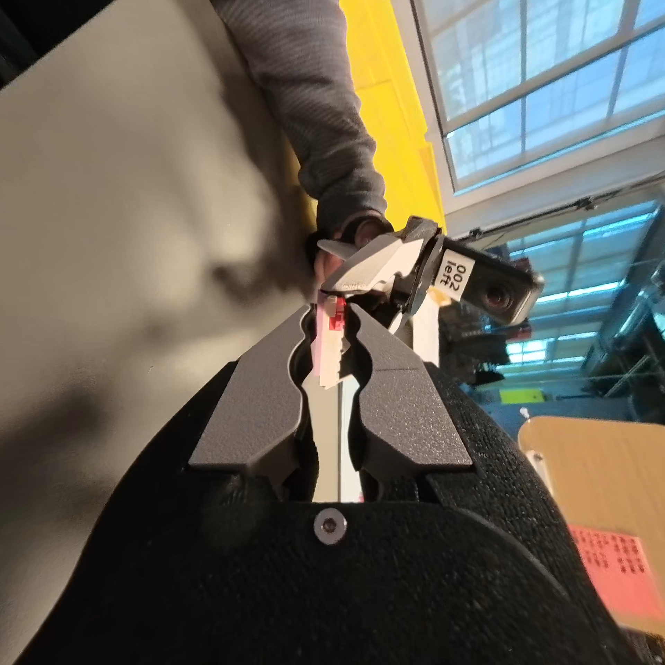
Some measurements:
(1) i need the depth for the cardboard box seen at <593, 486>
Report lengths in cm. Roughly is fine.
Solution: 40 centimeters
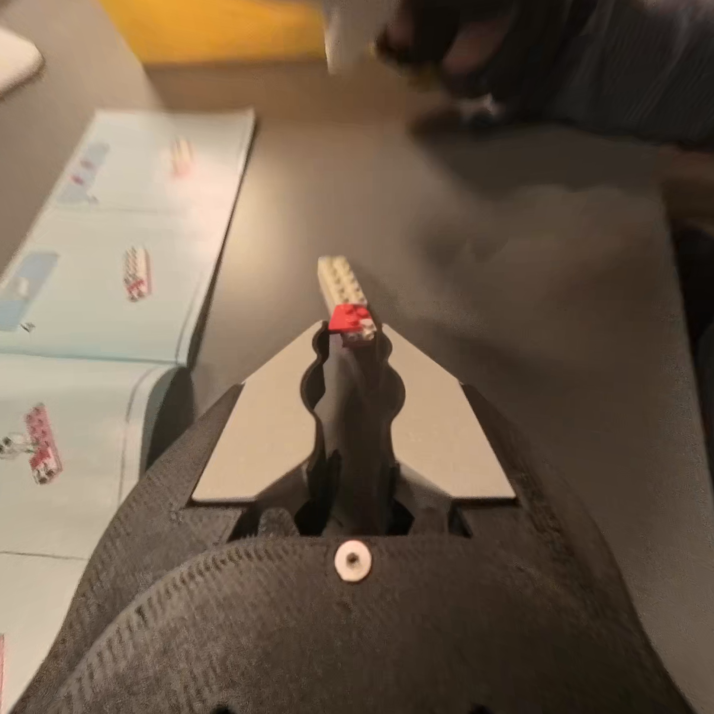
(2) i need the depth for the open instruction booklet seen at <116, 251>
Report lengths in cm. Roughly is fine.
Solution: 19 centimeters
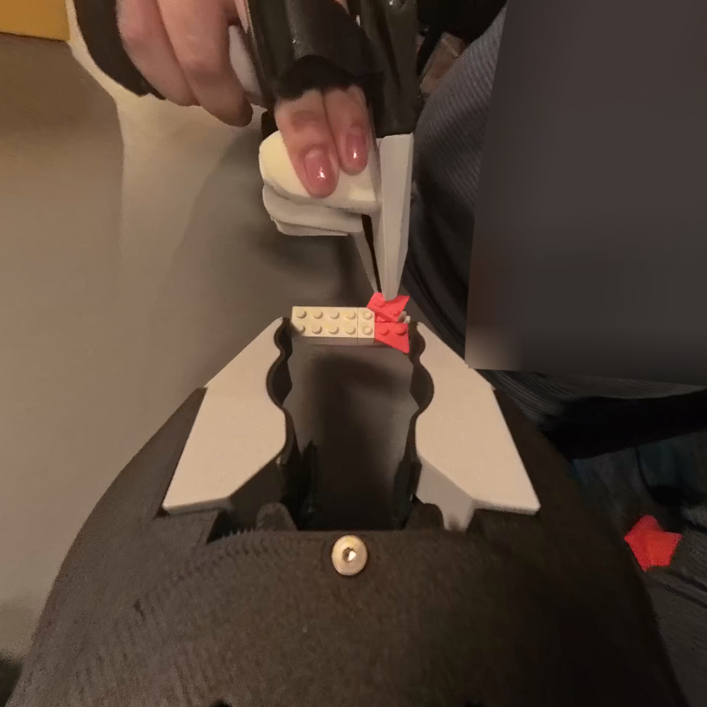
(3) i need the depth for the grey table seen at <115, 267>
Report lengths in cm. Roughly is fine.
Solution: 15 centimeters
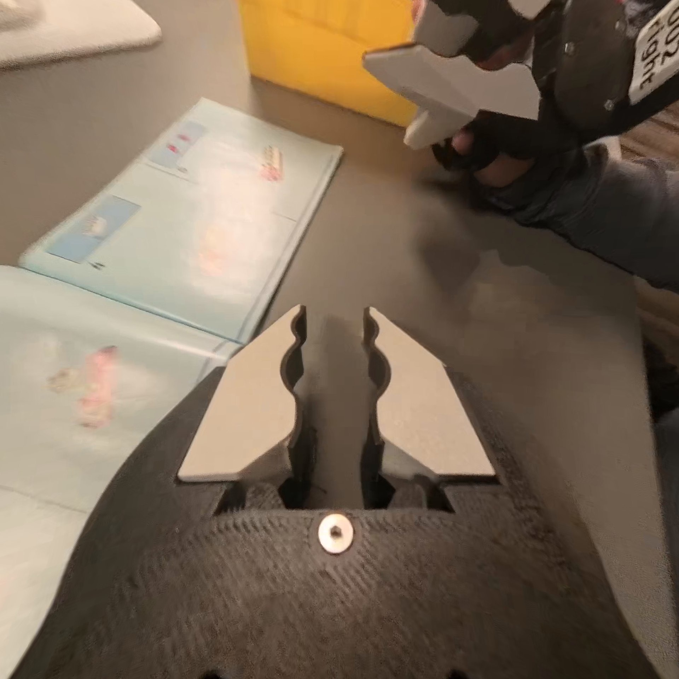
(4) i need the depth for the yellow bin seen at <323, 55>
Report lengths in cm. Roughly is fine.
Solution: 24 centimeters
